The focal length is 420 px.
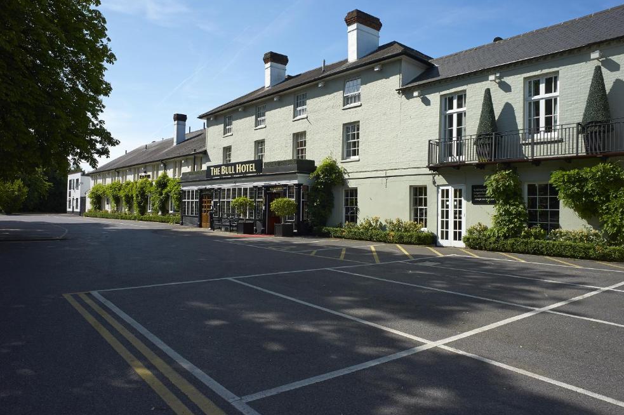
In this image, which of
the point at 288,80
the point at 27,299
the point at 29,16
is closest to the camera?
the point at 27,299

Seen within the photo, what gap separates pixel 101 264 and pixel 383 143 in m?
13.8

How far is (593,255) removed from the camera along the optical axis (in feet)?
42.9

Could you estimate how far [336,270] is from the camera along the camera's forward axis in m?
10.9

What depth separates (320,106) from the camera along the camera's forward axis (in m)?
24.0

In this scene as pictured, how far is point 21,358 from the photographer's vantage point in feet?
14.6

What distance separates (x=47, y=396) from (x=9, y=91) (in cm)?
1209

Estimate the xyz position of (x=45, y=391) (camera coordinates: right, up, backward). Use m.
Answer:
(-2.33, -1.61, -3.68)

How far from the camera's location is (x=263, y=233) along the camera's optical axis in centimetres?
2428

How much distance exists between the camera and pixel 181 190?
1324 inches

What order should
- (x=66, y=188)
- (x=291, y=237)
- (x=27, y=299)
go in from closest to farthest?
1. (x=27, y=299)
2. (x=291, y=237)
3. (x=66, y=188)

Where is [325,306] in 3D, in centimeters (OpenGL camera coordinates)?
(23, -163, -686)

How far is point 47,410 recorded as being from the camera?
3.36 m

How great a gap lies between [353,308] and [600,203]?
10728 mm

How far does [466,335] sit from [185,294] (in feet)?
16.0

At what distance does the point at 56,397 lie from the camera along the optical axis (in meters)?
3.57

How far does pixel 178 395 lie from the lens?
363 centimetres

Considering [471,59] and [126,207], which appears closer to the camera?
[471,59]

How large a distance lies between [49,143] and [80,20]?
186 inches

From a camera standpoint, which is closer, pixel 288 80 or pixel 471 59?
pixel 471 59

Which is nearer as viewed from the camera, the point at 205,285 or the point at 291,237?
the point at 205,285

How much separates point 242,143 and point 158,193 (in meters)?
13.6

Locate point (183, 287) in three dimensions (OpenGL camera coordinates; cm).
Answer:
(-256, -158, -833)
